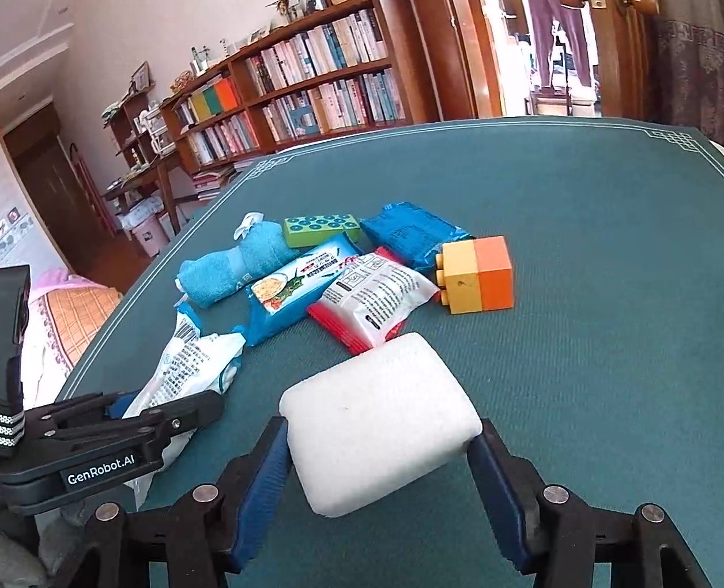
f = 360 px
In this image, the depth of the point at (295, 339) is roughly 234 millimeters.
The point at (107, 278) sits 2702 millimeters from the camera.
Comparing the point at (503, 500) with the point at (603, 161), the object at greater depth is the point at (603, 161).
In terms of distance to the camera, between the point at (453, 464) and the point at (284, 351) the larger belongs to the point at (284, 351).
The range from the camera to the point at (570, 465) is 121 millimeters.
